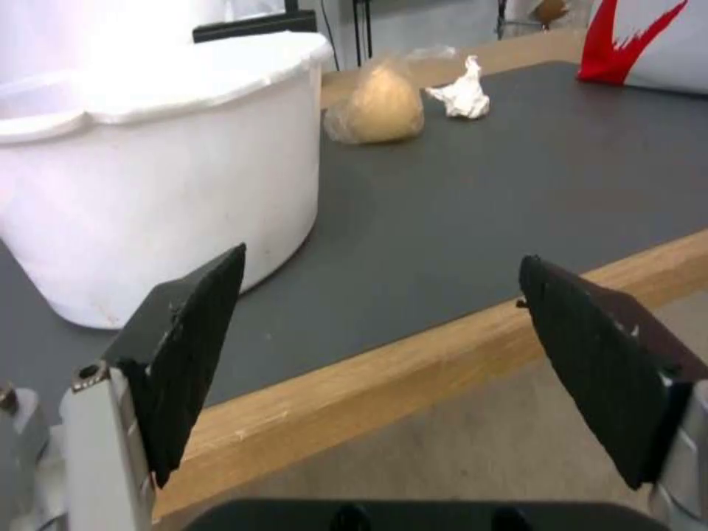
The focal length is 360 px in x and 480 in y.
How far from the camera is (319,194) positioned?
0.307m

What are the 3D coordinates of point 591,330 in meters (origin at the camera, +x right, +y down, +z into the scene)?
(0.059, 0.012, 0.088)

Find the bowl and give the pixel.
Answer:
(162, 169)

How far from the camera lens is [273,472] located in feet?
0.526

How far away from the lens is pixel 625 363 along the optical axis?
0.077m

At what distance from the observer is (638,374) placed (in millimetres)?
74

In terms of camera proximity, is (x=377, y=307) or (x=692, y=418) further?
(x=377, y=307)

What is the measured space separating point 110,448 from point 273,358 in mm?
114

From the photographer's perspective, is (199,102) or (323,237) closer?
(199,102)

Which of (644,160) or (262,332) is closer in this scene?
(262,332)

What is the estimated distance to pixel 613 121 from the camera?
1.173 feet

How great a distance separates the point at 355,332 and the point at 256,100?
3.84 inches

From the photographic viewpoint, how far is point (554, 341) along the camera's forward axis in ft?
0.338

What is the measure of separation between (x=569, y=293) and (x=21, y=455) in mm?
129

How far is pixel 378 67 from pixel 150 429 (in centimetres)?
35.2

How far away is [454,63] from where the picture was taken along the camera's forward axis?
0.662 metres

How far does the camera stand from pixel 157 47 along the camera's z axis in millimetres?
677

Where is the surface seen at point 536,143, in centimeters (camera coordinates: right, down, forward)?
(17.4, -8.8, 33.7)
